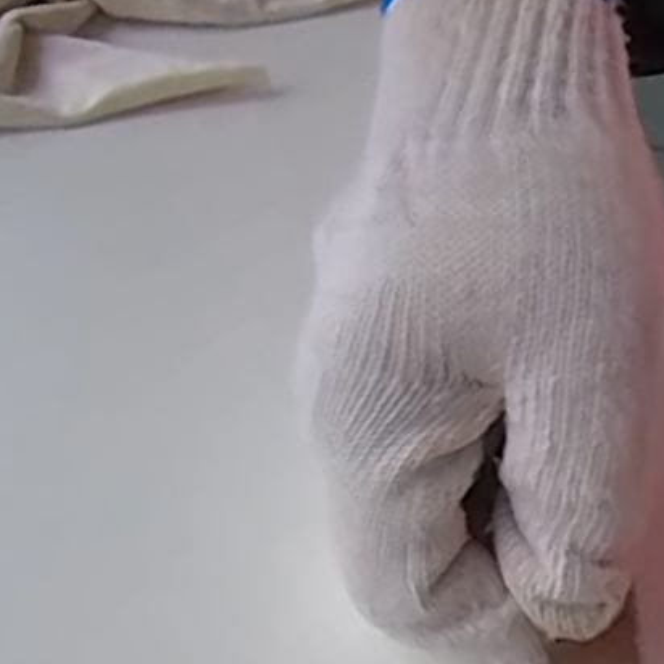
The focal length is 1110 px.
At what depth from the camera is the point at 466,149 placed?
0.195 meters

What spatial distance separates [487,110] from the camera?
19.6 cm

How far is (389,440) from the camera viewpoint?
0.195m

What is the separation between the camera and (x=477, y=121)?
0.641ft

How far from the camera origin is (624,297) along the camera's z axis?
189 mm

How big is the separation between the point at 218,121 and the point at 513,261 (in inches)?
8.83

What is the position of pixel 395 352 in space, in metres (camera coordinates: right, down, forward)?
(0.011, 0.003, 0.193)

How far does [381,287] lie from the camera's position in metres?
0.195

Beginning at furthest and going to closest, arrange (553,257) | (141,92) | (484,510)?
(141,92) > (484,510) > (553,257)

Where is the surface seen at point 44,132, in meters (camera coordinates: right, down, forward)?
(-0.099, -0.068, 0.376)

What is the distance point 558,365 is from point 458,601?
4.8 centimetres

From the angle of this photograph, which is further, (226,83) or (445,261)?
(226,83)

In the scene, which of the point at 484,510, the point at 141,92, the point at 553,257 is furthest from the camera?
the point at 141,92

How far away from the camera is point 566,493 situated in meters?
0.194

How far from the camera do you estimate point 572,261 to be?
0.187m

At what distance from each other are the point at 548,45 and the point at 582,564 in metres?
0.094

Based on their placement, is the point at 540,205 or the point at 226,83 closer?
the point at 540,205

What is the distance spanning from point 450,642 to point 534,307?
6.4 centimetres

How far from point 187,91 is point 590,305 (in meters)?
0.241

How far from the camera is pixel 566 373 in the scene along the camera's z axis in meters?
0.189

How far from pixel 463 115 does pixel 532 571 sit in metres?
0.083

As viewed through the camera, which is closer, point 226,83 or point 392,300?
point 392,300

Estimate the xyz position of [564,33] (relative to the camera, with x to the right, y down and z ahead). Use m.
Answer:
(0.043, -0.056, 0.203)
